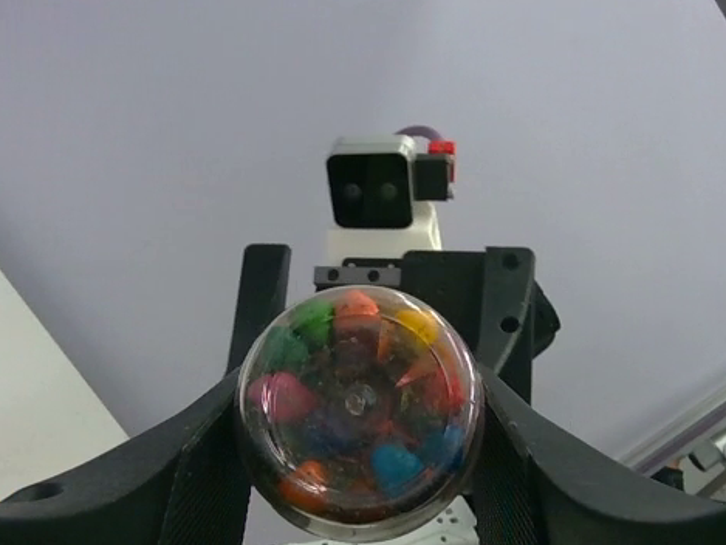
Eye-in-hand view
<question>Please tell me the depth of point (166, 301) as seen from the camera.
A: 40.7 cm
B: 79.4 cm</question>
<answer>B</answer>
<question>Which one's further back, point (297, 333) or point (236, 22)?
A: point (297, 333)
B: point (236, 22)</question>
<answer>B</answer>
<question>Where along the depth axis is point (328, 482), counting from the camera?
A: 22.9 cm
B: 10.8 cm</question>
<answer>B</answer>
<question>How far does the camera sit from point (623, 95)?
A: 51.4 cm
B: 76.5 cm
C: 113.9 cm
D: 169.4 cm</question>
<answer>B</answer>
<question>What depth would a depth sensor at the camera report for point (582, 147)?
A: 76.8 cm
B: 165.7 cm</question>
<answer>A</answer>
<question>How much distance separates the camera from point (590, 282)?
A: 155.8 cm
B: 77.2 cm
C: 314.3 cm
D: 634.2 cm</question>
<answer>B</answer>
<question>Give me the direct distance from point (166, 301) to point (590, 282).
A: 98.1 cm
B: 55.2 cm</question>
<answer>B</answer>
